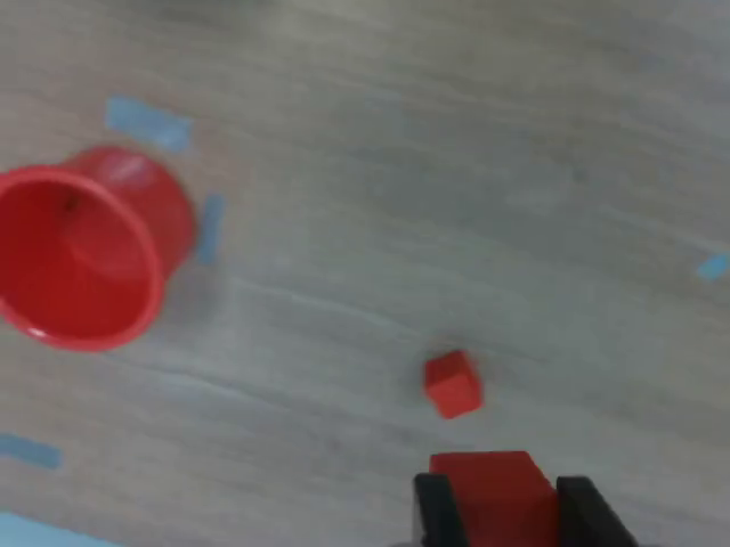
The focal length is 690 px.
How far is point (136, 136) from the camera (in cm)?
37.5
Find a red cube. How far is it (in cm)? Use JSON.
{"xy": [452, 382], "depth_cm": 39.0}
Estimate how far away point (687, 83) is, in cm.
33.4
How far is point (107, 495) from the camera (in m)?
0.491
